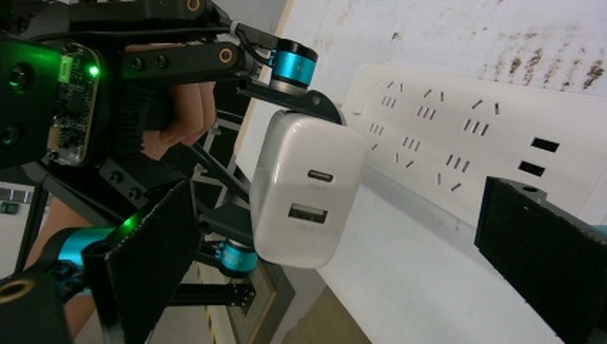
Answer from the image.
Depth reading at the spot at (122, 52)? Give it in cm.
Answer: 10 cm
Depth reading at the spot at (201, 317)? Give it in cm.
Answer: 209 cm
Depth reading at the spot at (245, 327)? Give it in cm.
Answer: 173 cm
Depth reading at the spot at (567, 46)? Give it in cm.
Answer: 19 cm
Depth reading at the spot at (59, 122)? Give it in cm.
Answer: 10 cm
